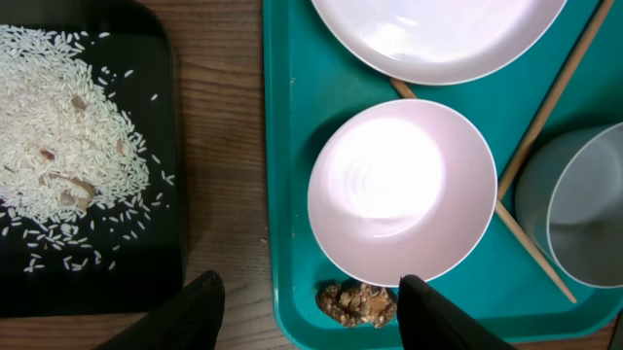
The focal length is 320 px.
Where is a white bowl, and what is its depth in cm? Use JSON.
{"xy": [403, 181], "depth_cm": 22.7}
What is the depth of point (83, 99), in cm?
20.4
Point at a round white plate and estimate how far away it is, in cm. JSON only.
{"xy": [431, 42], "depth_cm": 21.7}
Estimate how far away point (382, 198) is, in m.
0.227
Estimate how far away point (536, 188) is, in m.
0.217
